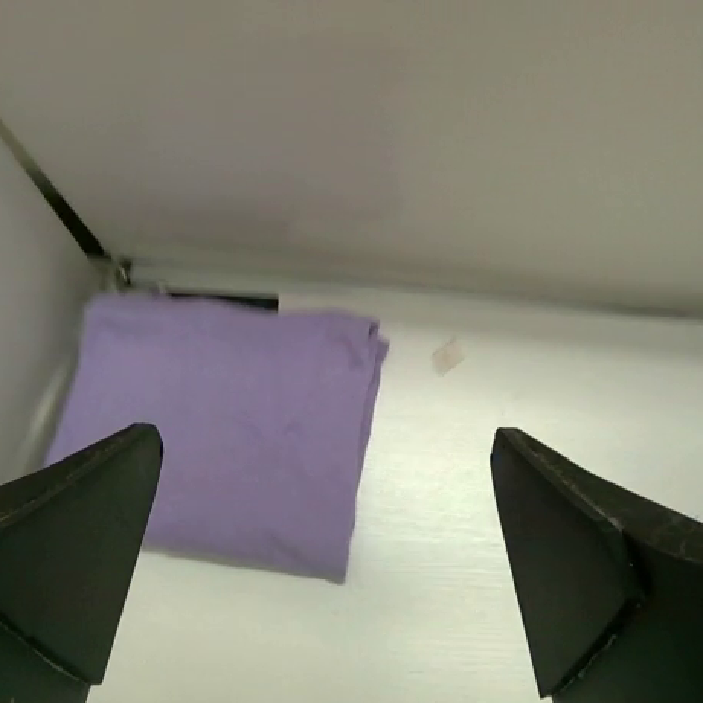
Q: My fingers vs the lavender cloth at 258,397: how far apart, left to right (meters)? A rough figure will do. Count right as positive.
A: -0.07
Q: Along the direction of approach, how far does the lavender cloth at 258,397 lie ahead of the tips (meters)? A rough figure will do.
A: 0.22
